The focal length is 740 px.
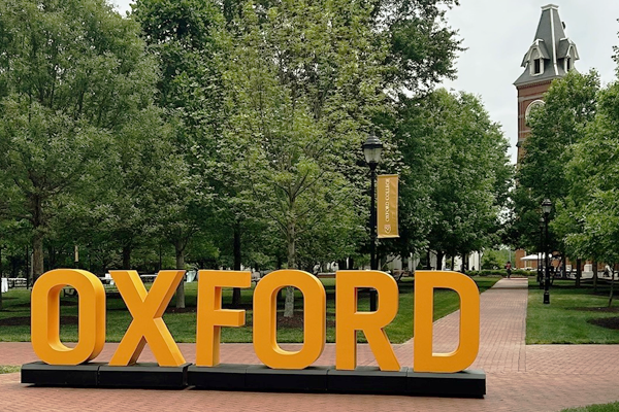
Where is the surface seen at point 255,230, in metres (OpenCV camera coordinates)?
(-2.07, 0.92, 28.11)

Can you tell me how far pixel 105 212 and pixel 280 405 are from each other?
50.4 feet

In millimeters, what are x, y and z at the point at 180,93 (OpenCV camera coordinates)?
(-5451, -4756, 31031)

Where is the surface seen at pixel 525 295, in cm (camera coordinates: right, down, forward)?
(1192, 492, 4066)

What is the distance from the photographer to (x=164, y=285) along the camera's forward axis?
12992 millimetres

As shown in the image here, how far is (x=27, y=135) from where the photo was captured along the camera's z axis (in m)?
23.1

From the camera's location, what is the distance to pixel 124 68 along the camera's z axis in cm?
2633

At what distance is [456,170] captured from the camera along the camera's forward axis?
47938mm

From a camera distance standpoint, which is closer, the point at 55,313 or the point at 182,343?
the point at 55,313

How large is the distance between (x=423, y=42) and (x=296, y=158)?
1248cm

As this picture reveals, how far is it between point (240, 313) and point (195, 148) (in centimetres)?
1323

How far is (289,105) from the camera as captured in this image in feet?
75.9

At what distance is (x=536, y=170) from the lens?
46.9 metres

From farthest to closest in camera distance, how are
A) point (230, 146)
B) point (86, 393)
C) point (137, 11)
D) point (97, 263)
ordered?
point (97, 263), point (137, 11), point (230, 146), point (86, 393)

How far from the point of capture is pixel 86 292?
13148 millimetres

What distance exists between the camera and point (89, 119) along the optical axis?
85.0 ft

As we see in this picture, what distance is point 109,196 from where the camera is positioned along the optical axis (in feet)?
83.1

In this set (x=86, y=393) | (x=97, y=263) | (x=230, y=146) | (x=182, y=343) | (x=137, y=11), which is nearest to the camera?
(x=86, y=393)

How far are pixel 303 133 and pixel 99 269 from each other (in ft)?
124

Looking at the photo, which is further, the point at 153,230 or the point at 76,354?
the point at 153,230

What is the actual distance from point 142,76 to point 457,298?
20.8 m

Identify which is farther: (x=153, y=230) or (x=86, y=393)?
(x=153, y=230)

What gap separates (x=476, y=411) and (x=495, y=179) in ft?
148
